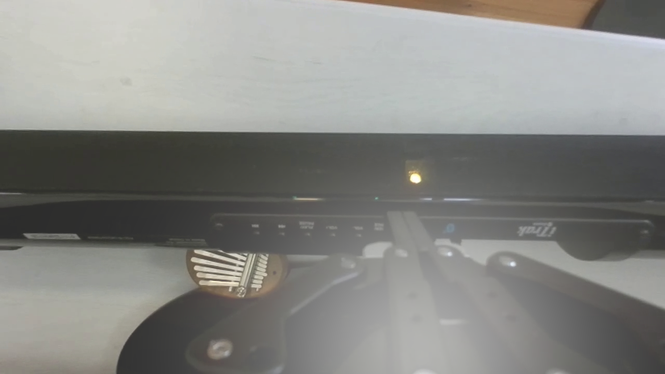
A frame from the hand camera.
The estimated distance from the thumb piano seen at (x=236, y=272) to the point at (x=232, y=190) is 8.5 cm.
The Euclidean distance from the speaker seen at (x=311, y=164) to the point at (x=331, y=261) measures 9.6 cm.
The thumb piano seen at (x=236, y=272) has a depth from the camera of 25.9 cm.
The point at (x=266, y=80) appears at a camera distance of 26.5 cm.
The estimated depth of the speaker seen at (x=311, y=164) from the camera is 20.8 cm.
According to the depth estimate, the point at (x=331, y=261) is 12.1 cm from the camera.
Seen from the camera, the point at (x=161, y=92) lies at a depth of 27.0 cm.
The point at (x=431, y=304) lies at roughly 9.3 cm from the camera.
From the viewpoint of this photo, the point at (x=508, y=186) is 19.3 cm away.
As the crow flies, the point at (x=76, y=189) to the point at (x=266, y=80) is 13.3 cm.
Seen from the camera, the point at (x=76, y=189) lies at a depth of 20.0 cm.
